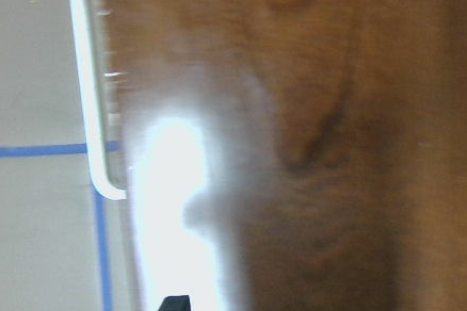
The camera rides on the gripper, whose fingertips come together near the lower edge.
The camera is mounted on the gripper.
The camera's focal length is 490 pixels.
fingertips → the white handle located at <86, 72> ... 25 cm
